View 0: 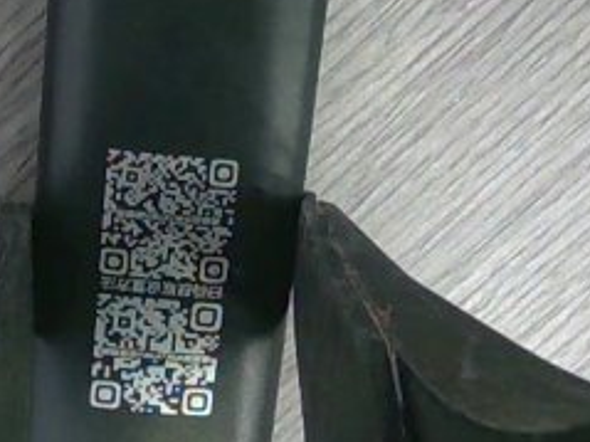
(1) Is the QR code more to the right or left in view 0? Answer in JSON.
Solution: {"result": "left"}
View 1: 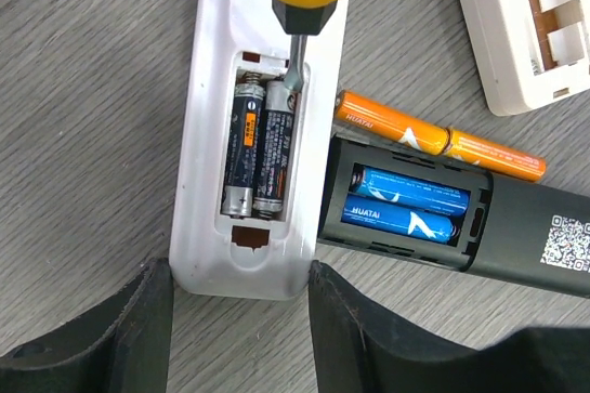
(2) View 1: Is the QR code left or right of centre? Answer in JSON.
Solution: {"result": "right"}
